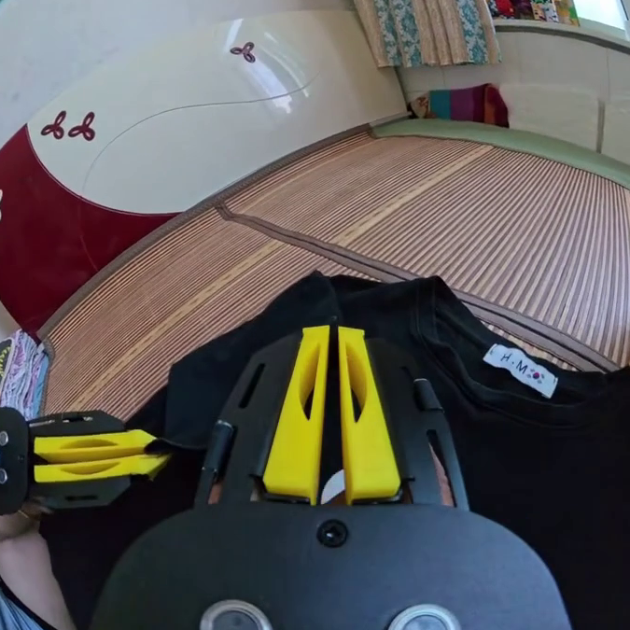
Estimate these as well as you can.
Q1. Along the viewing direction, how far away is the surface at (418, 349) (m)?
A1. About 0.270m.

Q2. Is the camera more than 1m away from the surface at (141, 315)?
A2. No.

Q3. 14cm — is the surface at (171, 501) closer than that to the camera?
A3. No.

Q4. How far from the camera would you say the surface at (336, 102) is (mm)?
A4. About 1007mm.

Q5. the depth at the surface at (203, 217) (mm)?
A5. About 902mm.

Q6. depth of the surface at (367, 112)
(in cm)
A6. About 110.8cm.

